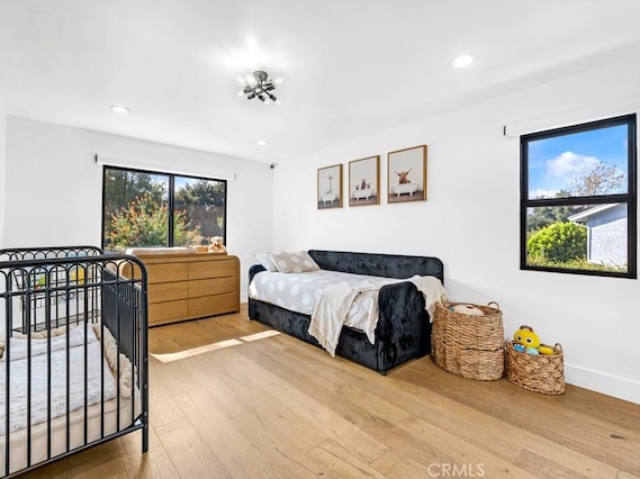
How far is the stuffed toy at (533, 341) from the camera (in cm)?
238.9
